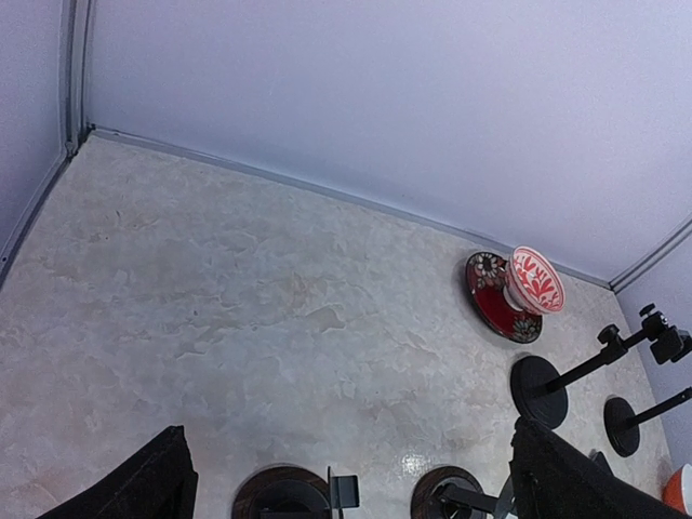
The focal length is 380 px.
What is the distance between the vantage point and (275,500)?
25.9 cm

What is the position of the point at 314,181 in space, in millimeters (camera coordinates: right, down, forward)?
(-48, -114, 545)

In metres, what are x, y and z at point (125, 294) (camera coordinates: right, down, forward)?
(-0.206, 0.032, 0.315)

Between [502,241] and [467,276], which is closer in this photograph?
[467,276]

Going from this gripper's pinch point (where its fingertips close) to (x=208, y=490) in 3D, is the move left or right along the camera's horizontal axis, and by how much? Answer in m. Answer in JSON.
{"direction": "left", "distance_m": 0.111}

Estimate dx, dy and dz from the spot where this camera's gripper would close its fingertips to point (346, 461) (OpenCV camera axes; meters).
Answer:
(-0.002, 0.131, 0.219)

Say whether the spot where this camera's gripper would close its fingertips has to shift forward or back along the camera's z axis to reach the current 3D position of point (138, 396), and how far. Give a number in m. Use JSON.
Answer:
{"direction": "forward", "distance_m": 0.175}

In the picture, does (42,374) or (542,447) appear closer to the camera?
(542,447)

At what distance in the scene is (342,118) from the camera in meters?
0.47

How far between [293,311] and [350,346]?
7.0 cm

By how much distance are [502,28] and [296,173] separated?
33.9cm

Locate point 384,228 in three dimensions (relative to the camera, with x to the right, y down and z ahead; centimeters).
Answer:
(5.2, -4.4, 53.2)

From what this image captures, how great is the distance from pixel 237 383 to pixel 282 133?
321mm

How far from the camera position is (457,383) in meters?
0.42

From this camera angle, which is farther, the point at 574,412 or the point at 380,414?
the point at 574,412

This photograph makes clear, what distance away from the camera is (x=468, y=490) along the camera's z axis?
0.996ft

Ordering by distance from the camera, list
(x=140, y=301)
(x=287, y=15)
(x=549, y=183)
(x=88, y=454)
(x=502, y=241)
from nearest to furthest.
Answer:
(x=88, y=454) → (x=140, y=301) → (x=287, y=15) → (x=549, y=183) → (x=502, y=241)

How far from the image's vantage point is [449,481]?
33.0 cm

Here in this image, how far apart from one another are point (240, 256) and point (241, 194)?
0.10 metres

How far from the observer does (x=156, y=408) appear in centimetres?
27.1

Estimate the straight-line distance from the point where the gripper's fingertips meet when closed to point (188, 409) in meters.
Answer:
0.24

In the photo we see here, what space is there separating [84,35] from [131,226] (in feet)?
0.79

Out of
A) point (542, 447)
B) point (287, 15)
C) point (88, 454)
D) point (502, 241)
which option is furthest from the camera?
point (502, 241)

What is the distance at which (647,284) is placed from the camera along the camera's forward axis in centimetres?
76.8

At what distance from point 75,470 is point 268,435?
0.552ft

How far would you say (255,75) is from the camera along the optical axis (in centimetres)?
41.0

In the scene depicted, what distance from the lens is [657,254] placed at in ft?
2.41
